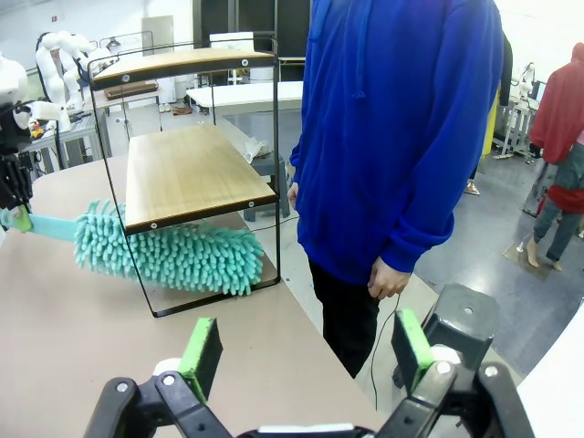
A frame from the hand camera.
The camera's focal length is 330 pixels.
[request] Please tell me the depth of pixel (34, 305) as seen from the camera. Give it in mm.
[reply] 440
[request] From the camera, how far is pixel (137, 365) in mm?
[reply] 376
[request] is pixel (533, 18) further away than 6200 millimetres from cam
[reply] nope
